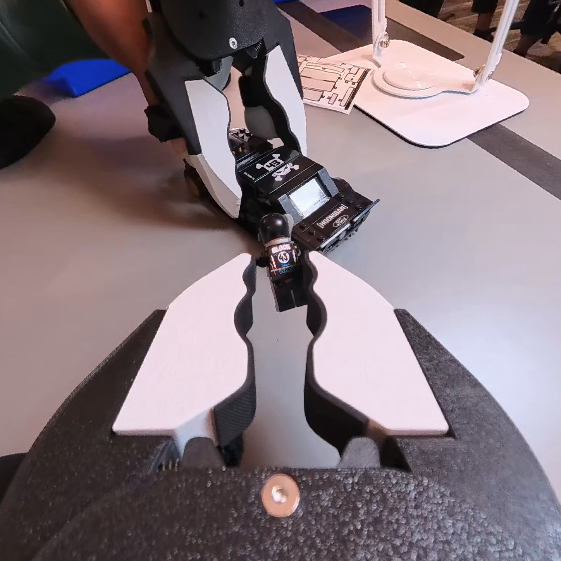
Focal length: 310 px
<question>Give me the range from the camera to the white printed sheet at x=331, y=81. Roughly is fine. Don't use digits.</question>
<answer>three hundred sixty-two millimetres</answer>
<question>When you look at this photo, can you tell me which of the two, the grey counter at x=512, y=267 or the white flat-based stand at x=444, y=102, is positioned farther away from the camera that took it?</question>
<answer>the white flat-based stand</answer>
<question>i need the depth for the spot at x=479, y=365
Roughly is fine. Don't use digits.</question>
<answer>one hundred eighty-four millimetres</answer>
<question>quick q: the spot at x=396, y=334 under 51 millimetres from the cam? Reply YES or NO.</question>
<answer>NO</answer>
<question>Is the spot at x=171, y=172 nearer to the point the photo was taken from than the spot at x=549, y=275? Reply YES or NO.</question>
<answer>NO</answer>
<question>Depth-wise, the spot at x=42, y=131 or the spot at x=405, y=365: which comes first?</question>
<answer>the spot at x=405, y=365</answer>
<question>Is it more than 90 millimetres from the camera to the spot at x=293, y=54? Reply YES or NO.</question>
<answer>YES</answer>
